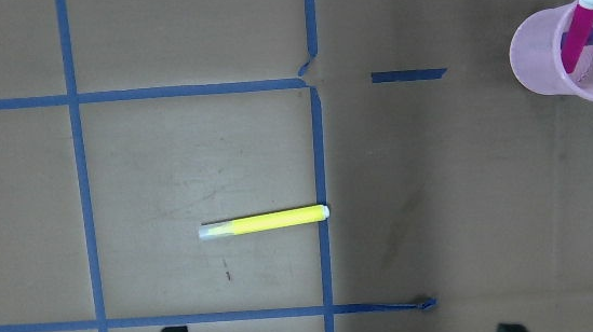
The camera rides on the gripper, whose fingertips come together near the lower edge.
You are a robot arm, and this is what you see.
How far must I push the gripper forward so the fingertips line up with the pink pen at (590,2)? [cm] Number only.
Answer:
22.6
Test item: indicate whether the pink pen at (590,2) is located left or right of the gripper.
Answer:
right
